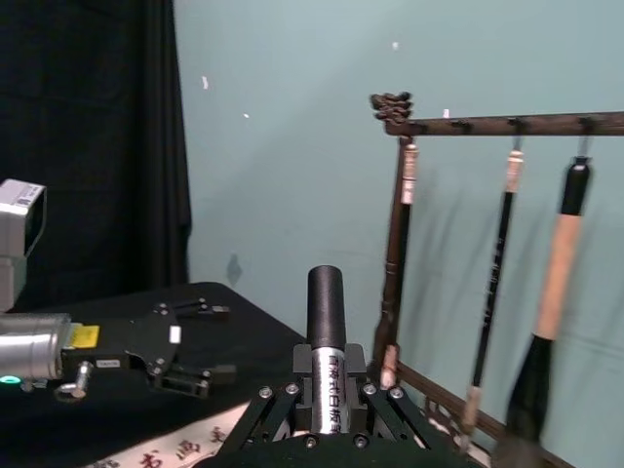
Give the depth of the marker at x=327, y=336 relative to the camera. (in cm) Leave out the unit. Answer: 16.2
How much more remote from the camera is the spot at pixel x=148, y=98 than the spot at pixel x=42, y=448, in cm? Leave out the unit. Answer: 48.0
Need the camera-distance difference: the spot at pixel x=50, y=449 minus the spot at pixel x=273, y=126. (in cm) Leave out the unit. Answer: -28.7
